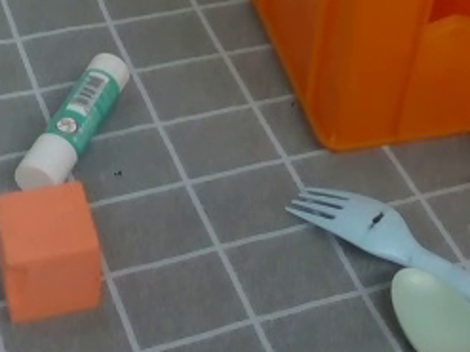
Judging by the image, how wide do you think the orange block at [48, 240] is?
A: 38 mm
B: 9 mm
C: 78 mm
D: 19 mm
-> A
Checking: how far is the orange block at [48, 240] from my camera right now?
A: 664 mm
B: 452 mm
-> B
